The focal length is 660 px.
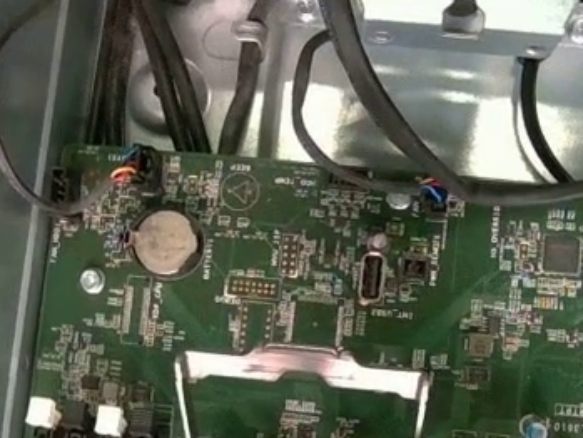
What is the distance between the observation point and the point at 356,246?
8.12 inches

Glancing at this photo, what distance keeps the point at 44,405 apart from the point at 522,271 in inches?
5.79

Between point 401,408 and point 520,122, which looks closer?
point 401,408

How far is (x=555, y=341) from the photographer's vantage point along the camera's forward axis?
0.194 meters

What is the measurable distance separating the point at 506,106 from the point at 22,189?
15.3 centimetres

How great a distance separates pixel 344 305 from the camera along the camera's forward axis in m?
0.204

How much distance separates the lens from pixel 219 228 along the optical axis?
0.698 feet

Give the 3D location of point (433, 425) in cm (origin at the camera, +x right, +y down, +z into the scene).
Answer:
(4.3, 6.3, 19.4)

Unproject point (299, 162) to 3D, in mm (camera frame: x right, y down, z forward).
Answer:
(3, -17, 213)

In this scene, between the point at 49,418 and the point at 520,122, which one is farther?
the point at 520,122

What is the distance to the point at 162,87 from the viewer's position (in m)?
0.230

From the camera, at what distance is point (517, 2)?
0.422ft

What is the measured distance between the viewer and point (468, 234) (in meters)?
0.203

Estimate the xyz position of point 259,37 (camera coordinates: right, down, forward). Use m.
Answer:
(-0.010, -0.062, 0.235)

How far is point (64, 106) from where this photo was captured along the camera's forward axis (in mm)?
226

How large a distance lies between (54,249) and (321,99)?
0.331 ft

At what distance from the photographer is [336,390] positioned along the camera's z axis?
199mm

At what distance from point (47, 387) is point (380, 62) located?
0.152m

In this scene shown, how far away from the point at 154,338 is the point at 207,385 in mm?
22

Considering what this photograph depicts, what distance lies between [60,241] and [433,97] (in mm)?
131

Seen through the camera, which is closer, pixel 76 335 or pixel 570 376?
pixel 570 376
